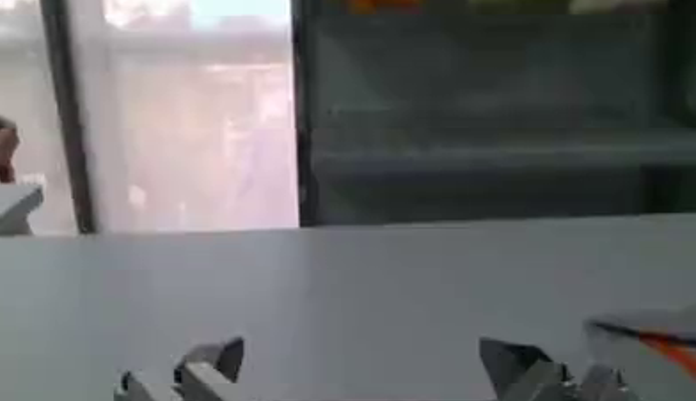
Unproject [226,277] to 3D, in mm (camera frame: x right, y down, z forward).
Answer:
(-109, 69, 521)

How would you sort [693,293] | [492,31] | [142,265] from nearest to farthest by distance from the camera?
[693,293]
[142,265]
[492,31]

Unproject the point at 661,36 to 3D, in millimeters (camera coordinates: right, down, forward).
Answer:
(789, -414, 1501)

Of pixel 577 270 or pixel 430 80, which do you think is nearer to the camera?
pixel 577 270

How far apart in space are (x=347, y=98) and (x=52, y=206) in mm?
1030

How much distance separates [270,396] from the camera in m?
0.362

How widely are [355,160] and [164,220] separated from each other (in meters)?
0.909

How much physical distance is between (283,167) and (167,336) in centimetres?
135.3

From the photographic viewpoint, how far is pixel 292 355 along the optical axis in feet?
1.325

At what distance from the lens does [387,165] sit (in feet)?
3.823

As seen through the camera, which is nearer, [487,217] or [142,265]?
[142,265]

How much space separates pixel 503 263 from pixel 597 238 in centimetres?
12.5

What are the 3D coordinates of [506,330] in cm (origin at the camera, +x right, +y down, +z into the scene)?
(11.6, 9.6, 43.4)

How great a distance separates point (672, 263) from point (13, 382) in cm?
54.5

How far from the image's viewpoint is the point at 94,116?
172.7cm

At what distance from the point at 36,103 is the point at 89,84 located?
0.613 feet

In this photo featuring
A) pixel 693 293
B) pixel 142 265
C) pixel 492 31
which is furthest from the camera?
pixel 492 31

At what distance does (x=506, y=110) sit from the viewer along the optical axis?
1501 mm

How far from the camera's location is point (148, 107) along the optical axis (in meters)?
1.718

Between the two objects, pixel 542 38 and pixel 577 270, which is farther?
pixel 542 38

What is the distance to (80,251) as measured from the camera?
57.4 cm

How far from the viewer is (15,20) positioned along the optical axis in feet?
5.435

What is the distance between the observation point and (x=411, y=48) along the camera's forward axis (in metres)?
1.482
